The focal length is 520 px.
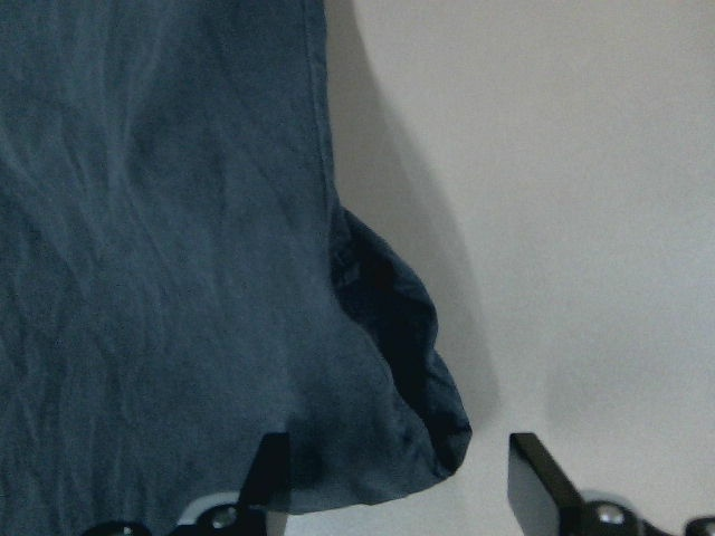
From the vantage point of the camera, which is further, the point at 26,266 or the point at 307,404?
the point at 26,266

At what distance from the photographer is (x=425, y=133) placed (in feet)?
0.649

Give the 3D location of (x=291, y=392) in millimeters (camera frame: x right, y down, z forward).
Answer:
(-22, 41, 167)

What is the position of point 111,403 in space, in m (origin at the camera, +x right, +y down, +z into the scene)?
(-0.091, 0.050, 0.189)

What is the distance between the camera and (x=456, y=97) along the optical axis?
0.646ft

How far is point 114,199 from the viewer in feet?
0.626

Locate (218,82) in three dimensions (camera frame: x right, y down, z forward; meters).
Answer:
(-0.049, -0.065, 0.181)

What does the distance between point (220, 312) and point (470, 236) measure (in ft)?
0.305

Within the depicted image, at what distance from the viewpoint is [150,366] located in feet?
0.615

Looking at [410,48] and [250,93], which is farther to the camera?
[410,48]

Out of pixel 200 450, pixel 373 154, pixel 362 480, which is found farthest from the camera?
pixel 373 154

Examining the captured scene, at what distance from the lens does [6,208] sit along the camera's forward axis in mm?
198

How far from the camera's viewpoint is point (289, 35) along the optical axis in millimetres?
181

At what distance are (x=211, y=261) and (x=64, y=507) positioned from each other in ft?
0.342

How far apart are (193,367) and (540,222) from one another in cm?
13.2

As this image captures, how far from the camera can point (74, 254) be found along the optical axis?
196mm

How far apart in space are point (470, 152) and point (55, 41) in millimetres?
166

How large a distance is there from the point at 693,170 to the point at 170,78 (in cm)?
18.4

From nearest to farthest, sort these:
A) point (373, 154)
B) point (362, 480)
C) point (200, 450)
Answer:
point (362, 480)
point (200, 450)
point (373, 154)

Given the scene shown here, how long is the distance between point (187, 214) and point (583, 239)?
139 mm

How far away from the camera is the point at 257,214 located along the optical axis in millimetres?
177

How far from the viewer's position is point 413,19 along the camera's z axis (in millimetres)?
207

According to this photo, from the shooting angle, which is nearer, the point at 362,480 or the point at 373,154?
the point at 362,480
